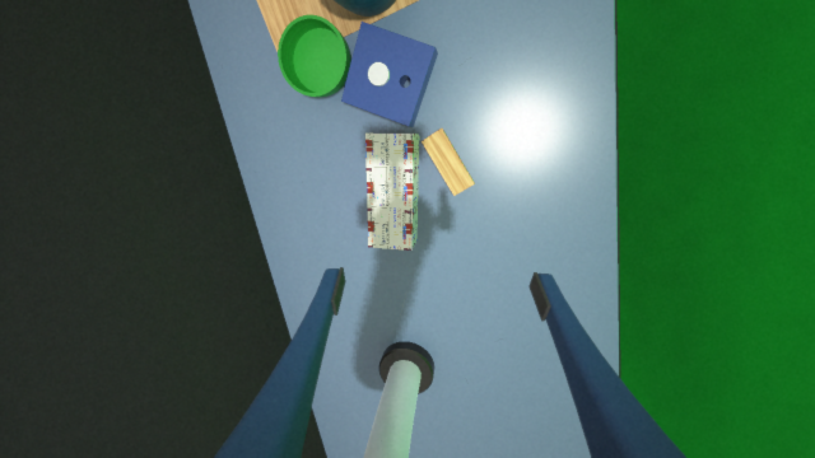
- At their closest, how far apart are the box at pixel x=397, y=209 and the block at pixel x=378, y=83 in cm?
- Approx. 0.8 centimetres.
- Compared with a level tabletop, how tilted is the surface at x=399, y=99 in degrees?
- Approx. 0°.
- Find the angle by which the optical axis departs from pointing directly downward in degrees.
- Approx. 19°.
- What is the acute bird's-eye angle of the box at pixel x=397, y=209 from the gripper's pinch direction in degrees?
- Approx. 90°.
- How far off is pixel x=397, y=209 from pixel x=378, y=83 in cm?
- Approx. 15.3 centimetres.
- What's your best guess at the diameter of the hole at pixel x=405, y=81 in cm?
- Approx. 1.4 centimetres.
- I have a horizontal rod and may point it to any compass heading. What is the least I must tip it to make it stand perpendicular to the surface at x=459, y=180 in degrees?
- Approx. 90°.
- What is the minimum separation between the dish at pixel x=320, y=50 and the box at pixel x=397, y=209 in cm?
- Approx. 6.9 centimetres.
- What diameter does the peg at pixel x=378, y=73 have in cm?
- Approx. 2.5 centimetres.
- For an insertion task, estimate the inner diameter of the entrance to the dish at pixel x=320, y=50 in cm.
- Approx. 8.2 centimetres.
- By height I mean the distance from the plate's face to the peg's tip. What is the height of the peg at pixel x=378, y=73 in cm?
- Approx. 0.7 centimetres.
